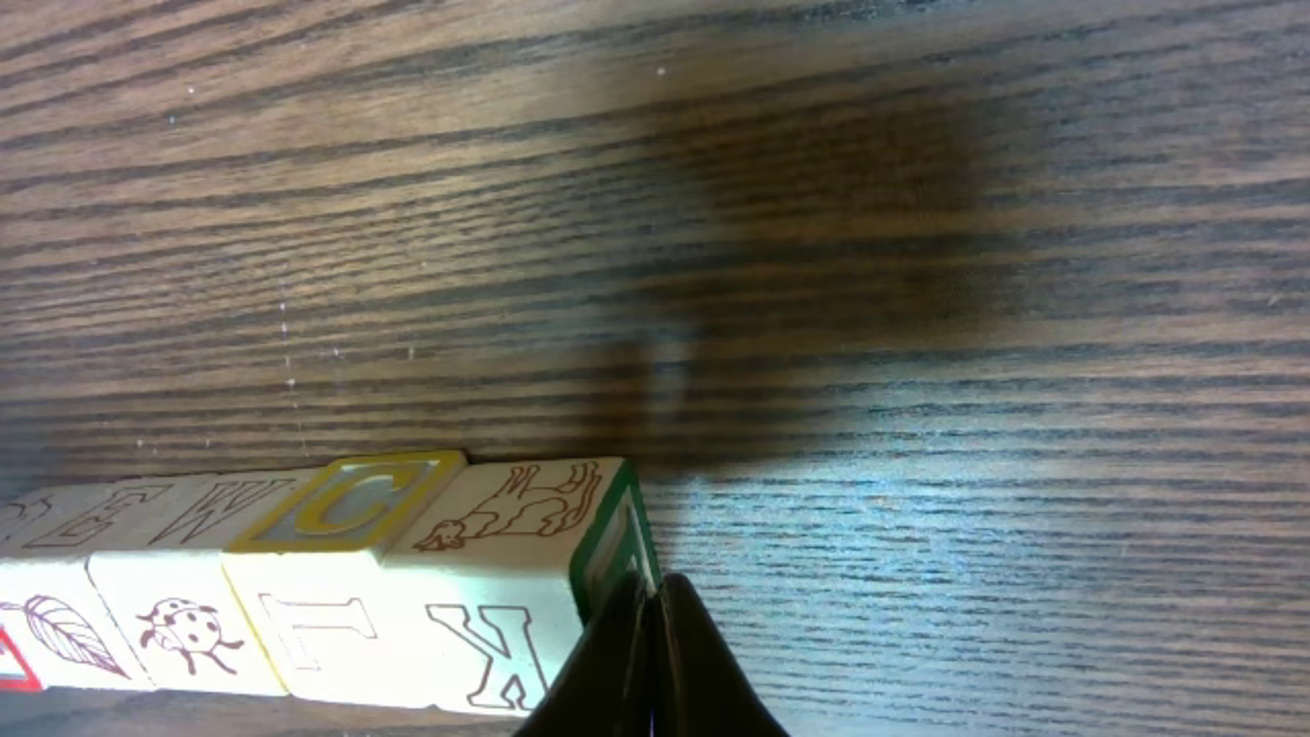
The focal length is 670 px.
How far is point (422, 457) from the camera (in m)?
0.120
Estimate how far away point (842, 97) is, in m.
0.083
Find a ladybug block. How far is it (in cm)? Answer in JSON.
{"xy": [185, 631], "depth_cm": 11.1}
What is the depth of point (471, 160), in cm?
9.8
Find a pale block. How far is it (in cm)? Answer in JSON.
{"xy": [156, 574], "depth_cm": 10.7}
